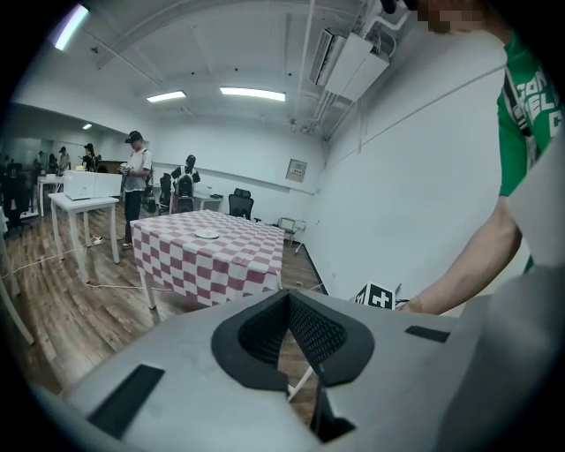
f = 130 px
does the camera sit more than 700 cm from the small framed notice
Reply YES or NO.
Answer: NO
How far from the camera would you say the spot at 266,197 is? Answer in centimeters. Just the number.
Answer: 350
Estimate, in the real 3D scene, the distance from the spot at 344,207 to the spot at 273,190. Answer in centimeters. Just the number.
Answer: 215
